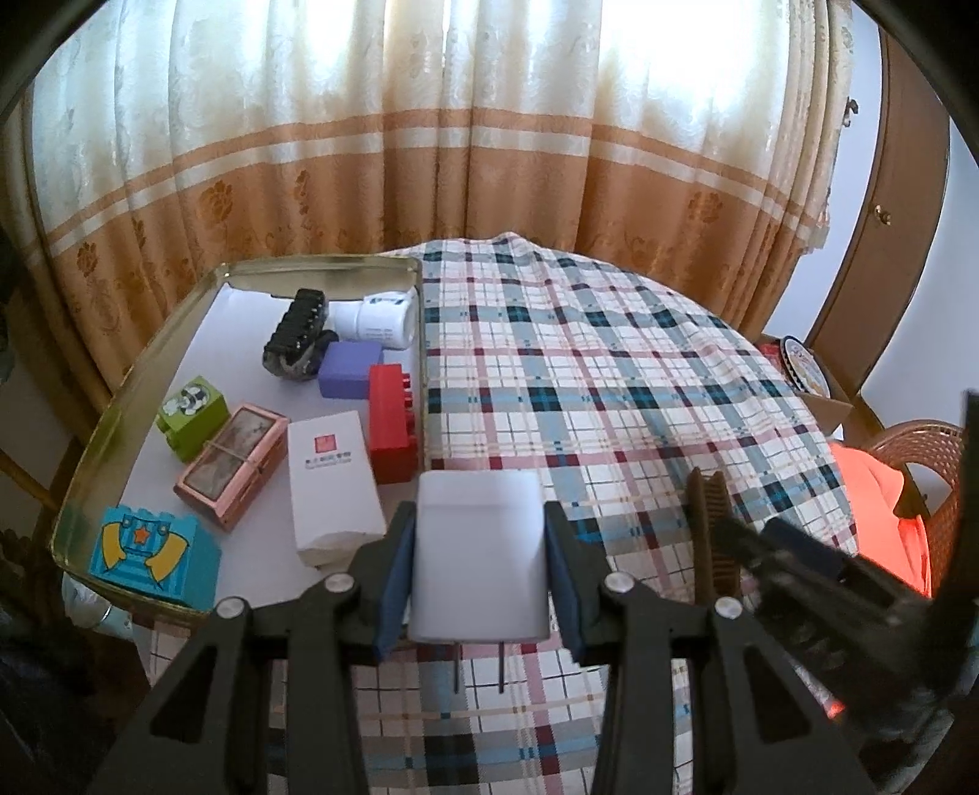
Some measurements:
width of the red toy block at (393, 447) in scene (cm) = 2.3
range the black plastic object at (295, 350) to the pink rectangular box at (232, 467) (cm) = 8.1
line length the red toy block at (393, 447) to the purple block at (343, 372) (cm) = 7.7
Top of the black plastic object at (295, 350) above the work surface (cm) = 6.3
